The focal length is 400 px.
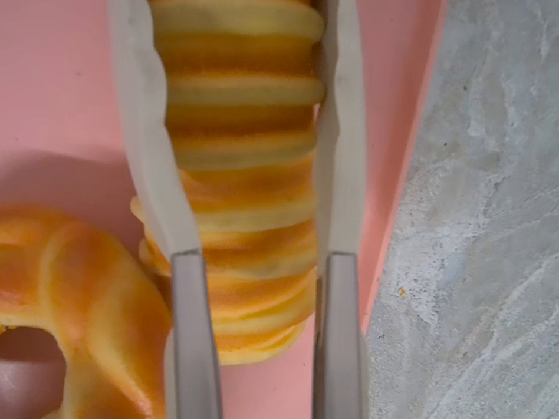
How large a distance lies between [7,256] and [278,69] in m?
0.095

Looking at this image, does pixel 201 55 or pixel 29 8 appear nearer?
pixel 201 55

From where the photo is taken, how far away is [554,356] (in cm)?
23.1

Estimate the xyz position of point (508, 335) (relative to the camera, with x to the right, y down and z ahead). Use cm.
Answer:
(12.9, 6.7, 21.7)

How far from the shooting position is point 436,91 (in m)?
0.176

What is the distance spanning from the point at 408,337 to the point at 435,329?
0.015 metres

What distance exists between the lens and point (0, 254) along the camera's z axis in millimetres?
119

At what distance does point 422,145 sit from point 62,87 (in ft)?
0.461

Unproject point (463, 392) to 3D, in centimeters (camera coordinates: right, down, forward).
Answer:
(10.7, 10.0, 21.9)

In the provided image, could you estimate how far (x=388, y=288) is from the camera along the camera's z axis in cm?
19.1

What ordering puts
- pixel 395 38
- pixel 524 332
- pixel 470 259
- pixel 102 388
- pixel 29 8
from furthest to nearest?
pixel 524 332, pixel 470 259, pixel 395 38, pixel 29 8, pixel 102 388

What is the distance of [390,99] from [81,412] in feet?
0.492

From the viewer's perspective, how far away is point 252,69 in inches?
4.60

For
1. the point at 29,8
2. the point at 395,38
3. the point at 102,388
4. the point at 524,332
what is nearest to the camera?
the point at 102,388

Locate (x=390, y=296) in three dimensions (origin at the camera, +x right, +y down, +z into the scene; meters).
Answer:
(0.054, 0.041, 0.192)

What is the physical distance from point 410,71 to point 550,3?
6.8 cm

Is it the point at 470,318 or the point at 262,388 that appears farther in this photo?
the point at 470,318

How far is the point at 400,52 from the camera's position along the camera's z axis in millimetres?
165

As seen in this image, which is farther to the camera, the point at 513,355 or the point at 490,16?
the point at 513,355

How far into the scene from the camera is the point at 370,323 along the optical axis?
19.3 cm

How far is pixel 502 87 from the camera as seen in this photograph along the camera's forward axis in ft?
0.603

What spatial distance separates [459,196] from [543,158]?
46 millimetres

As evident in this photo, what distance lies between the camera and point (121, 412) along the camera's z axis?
106 mm
